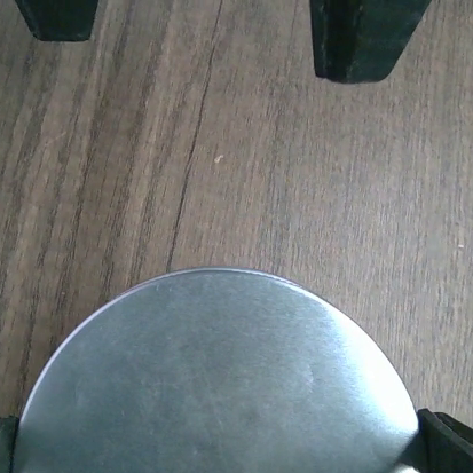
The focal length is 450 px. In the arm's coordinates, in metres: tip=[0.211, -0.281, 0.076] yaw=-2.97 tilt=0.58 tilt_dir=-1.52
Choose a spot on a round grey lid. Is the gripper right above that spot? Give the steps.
Round grey lid: pixel (218, 411)
Spot straight below the gripper: (219, 442)
Error right in the image ~ -0.002 m
Error up in the image ~ 0.008 m
Image right, in the arm's axes = (cos(yaw), sin(yaw)) = (cos(-2.97), sin(-2.97)) = (-0.985, -0.171)
Image up, in the arm's axes = (-sin(yaw), cos(yaw)) = (0.171, -0.985)
Move = error right * image right + error up * image up = -0.002 * (-0.985, -0.171) + 0.008 * (0.171, -0.985) = (0.003, -0.008) m
Target = tip + move = (0.211, -0.281) + (0.003, -0.008) = (0.214, -0.289) m
Distance to move = sqrt(0.003**2 + (-0.008)**2) = 0.009 m
Lined up (within 0.02 m)? 0.009 < 0.02, so yes
